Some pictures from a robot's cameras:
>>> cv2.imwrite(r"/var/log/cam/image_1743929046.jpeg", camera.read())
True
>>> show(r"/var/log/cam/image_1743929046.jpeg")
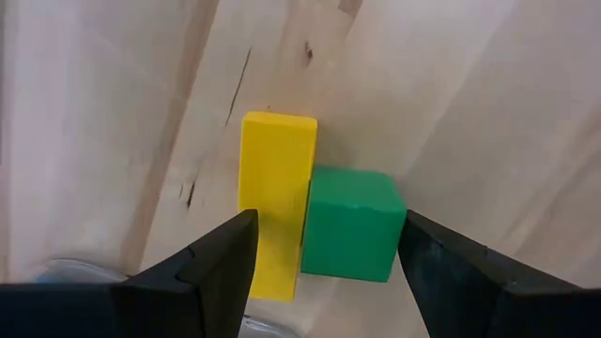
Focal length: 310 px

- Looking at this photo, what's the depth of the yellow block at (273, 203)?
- 10.9 cm
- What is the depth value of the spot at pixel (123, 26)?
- 10.7 cm
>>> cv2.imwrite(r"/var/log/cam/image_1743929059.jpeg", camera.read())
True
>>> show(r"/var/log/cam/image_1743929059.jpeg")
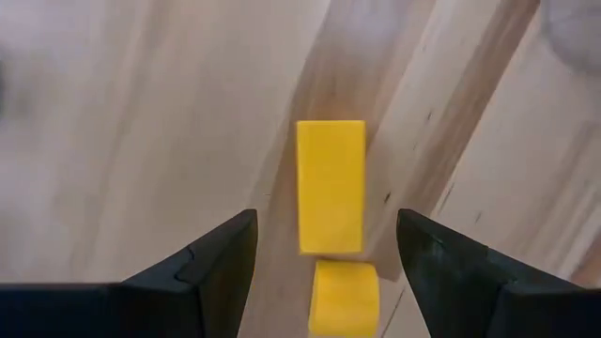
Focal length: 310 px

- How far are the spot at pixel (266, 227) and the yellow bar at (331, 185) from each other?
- 4.5 cm
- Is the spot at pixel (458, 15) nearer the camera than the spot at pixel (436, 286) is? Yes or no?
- no
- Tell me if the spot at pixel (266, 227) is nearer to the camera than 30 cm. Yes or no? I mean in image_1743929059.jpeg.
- yes
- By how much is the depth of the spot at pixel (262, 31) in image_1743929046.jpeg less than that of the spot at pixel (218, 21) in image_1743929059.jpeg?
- 3.1 cm
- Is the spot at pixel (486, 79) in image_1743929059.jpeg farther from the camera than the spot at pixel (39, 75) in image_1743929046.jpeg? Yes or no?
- yes
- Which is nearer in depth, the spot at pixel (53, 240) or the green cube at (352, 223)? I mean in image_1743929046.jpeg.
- the green cube at (352, 223)
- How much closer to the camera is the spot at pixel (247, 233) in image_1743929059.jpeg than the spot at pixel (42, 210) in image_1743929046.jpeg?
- 4.8 cm
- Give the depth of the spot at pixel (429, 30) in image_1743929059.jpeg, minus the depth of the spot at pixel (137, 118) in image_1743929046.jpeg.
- 2.2 cm
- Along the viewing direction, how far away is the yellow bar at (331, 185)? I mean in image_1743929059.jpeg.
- 13.3 cm
